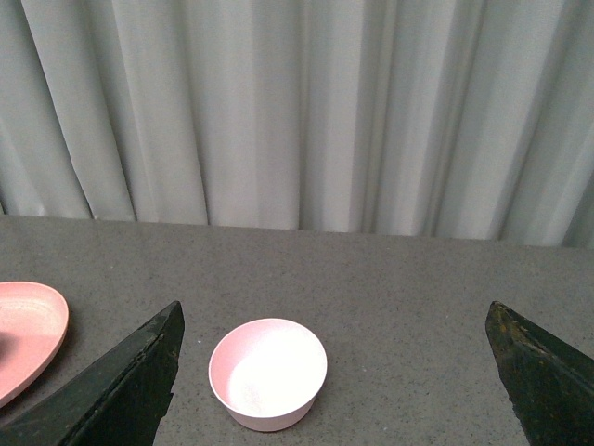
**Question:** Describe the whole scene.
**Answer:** A pink bowl with a pale inside sits on a dark grey surface, with a pink dish partly in view at the left edge holding something dark. Grey curtains hang behind the surface. Two black gripper fingers reach in from the lower left and right.

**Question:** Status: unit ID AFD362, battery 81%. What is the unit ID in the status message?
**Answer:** AFD362

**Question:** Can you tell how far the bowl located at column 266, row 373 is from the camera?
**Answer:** 16.7 inches from the camera.

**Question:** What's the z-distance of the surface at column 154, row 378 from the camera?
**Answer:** The surface at column 154, row 378 sits about 3.2 inches away.

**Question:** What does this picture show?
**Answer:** It shows a pink bowl and part of a pink dish on a dark grey surface in front of grey curtains, with black gripper fingers at the sides.

